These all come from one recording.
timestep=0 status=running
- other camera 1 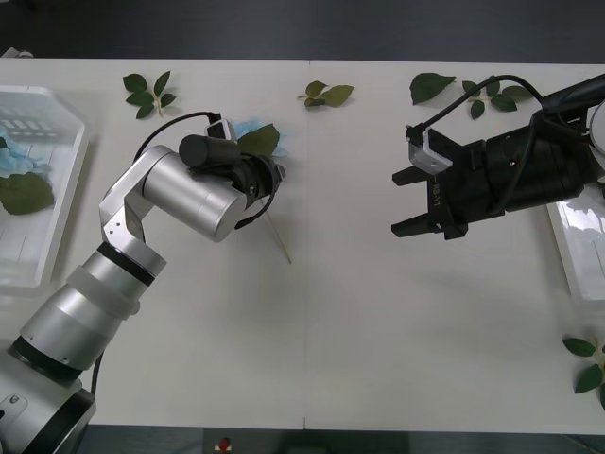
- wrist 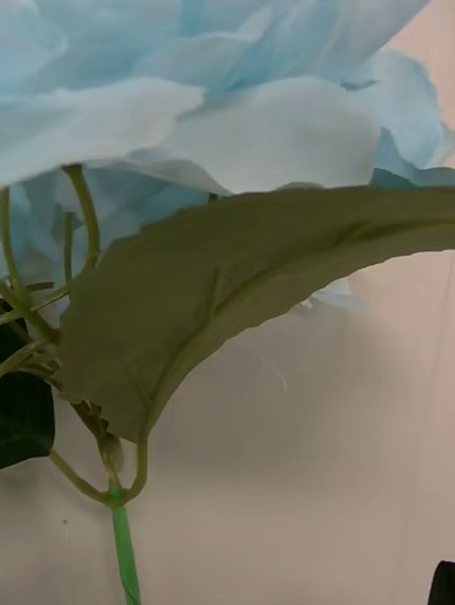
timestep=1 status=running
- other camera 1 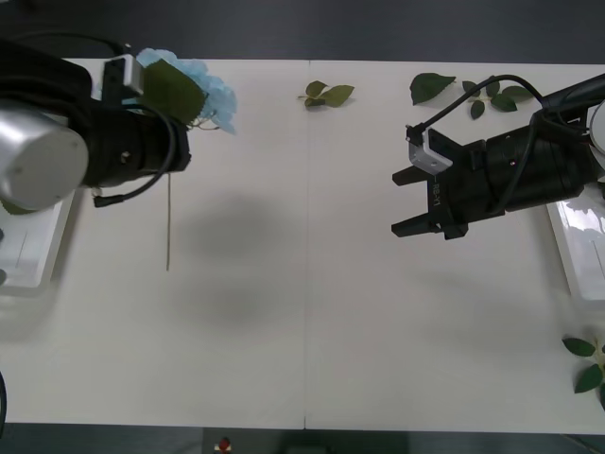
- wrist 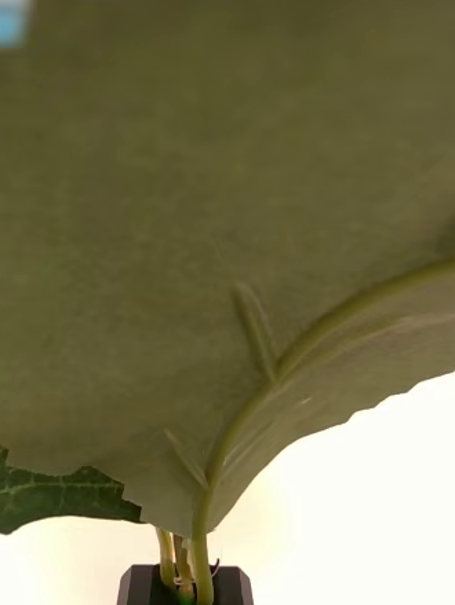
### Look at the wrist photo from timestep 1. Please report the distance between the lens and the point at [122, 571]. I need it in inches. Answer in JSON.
{"result_in": 11.4}

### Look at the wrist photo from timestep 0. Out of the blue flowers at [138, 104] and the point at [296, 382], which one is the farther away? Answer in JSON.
{"result": "point at [296, 382]"}

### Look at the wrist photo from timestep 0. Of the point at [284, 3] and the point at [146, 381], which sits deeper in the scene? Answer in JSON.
{"result": "point at [146, 381]"}

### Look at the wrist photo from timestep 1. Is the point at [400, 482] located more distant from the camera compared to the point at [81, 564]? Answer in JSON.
{"result": true}

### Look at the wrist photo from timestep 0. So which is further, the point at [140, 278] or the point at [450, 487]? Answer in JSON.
{"result": "point at [450, 487]"}

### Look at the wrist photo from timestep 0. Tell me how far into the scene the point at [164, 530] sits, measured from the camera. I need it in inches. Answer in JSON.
{"result_in": 5.8}

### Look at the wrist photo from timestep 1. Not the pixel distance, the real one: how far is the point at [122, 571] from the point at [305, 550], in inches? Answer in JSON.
{"result_in": 4.4}

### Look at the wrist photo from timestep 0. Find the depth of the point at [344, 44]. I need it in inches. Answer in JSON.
{"result_in": 2.8}

